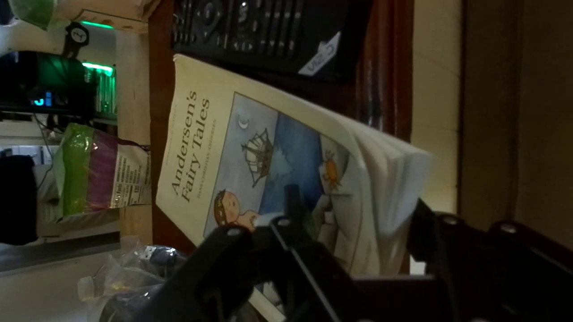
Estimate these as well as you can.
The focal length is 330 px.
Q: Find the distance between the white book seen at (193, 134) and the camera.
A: about 8.6 inches
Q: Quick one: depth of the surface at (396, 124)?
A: about 6.7 inches
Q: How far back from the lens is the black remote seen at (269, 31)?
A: about 6.8 inches
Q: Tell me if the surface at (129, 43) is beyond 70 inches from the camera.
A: no
